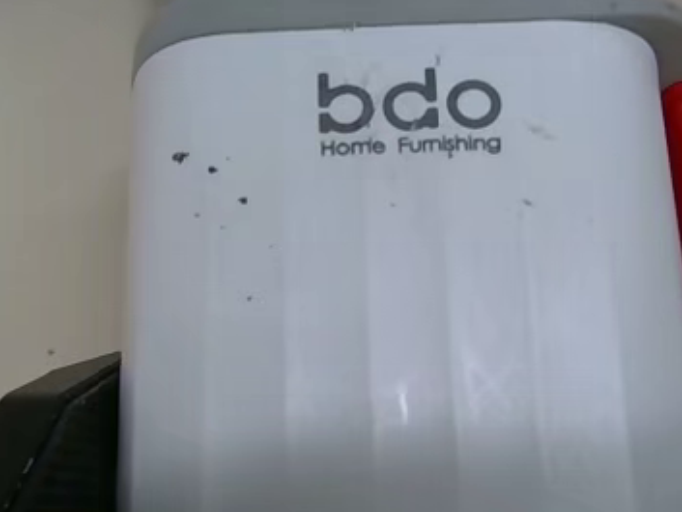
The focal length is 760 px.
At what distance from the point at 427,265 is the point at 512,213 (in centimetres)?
1.1

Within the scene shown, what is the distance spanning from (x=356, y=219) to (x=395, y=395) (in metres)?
0.019

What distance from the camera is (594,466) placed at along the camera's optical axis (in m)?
0.069

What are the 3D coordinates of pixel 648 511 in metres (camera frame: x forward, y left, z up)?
(0.068, -0.029, -0.024)

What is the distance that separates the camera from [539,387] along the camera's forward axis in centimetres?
7.1

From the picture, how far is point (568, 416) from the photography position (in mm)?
71

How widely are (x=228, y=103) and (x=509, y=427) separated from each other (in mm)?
46

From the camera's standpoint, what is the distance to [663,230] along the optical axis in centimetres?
8.0

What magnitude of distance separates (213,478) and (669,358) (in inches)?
1.82

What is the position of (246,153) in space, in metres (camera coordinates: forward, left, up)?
(0.083, 0.010, 0.011)

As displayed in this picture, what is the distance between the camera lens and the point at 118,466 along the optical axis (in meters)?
0.078

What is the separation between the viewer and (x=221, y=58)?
8.8 cm

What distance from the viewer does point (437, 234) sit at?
0.257ft

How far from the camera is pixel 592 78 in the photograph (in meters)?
0.086

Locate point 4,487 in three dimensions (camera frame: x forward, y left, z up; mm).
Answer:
(63, 28, -20)

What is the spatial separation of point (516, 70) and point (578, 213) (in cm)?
1.8

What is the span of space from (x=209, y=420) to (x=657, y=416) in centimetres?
4.3

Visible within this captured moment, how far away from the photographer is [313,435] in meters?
0.071
